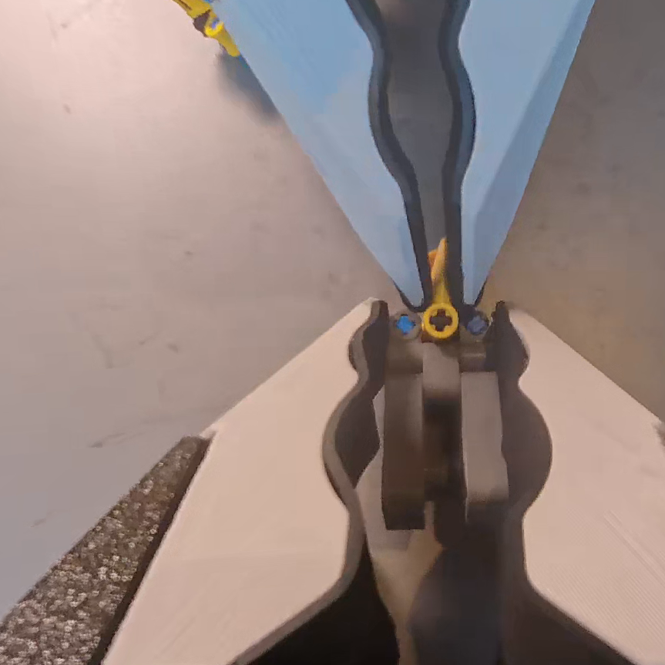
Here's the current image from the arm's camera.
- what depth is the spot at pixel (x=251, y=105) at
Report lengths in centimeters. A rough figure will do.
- approx. 18 cm
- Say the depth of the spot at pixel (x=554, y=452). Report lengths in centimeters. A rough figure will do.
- approx. 9 cm
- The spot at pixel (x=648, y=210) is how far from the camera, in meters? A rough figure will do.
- approx. 0.15 m
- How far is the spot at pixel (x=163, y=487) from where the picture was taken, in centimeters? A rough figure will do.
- approx. 9 cm
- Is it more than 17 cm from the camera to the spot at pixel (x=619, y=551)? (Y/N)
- N
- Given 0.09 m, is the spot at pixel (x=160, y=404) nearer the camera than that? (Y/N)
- N
